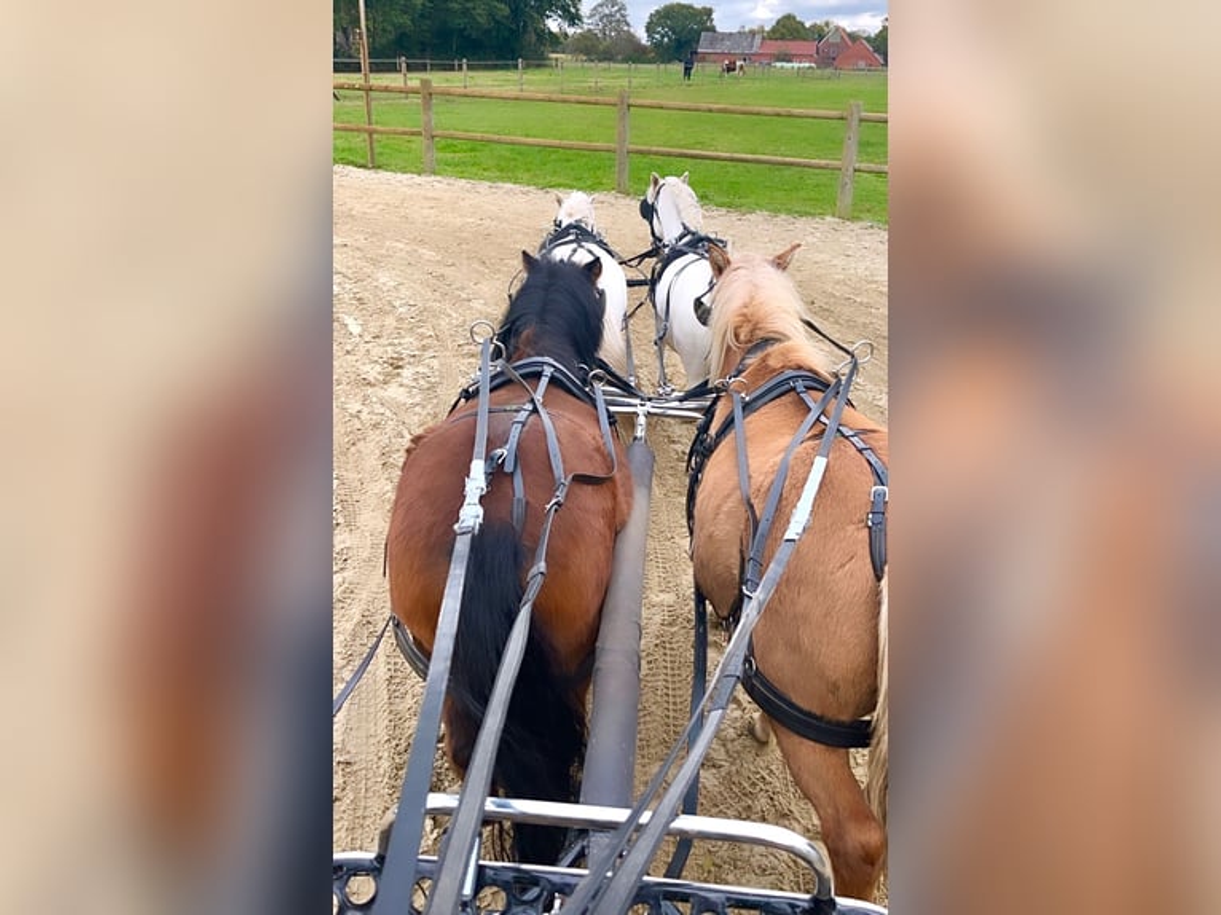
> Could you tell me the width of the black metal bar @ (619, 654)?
8 cm
